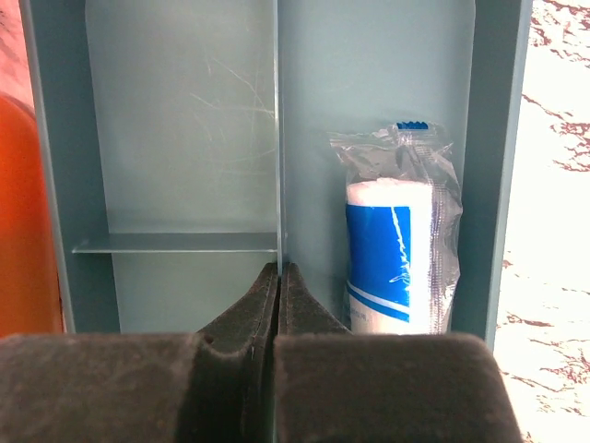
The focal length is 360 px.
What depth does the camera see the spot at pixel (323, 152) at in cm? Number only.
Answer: 13.9
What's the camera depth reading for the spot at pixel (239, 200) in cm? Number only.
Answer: 14.1
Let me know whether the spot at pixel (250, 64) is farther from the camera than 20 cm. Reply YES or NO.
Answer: NO
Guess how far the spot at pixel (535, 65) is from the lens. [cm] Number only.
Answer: 13.8
